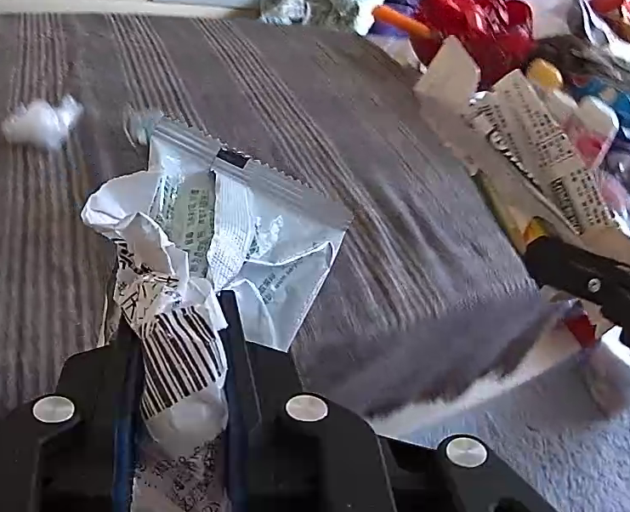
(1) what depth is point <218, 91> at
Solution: I'd say 0.519 m.
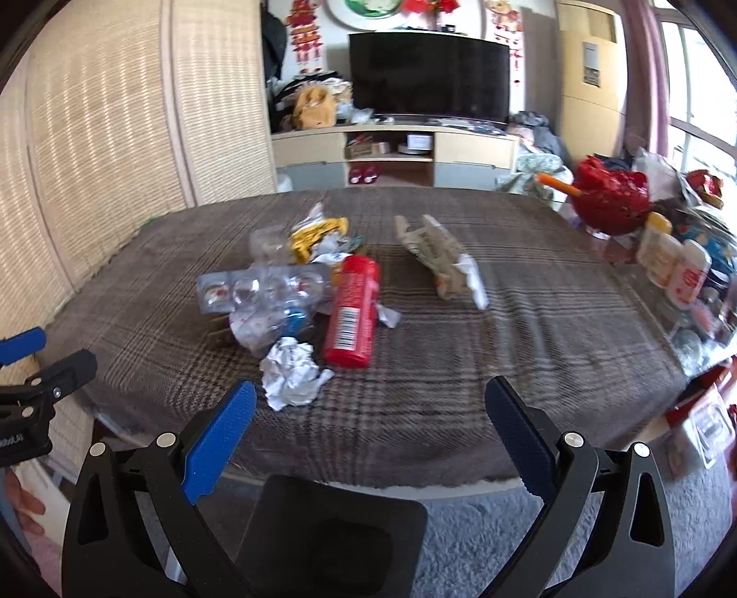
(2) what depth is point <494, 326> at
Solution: I'd say 0.242 m.
